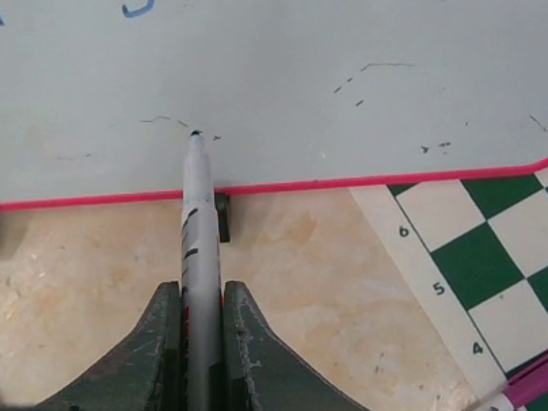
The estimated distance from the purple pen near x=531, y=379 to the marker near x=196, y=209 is 23.9cm.
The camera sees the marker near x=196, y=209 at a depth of 15.5cm.
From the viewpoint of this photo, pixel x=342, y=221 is 34.6cm away.
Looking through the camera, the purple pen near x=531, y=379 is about 31.4cm away.
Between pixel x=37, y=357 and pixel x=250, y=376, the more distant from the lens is pixel x=37, y=357.
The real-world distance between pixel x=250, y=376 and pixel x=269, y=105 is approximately 22.6cm.
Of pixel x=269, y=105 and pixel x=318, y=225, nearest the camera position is pixel x=269, y=105.
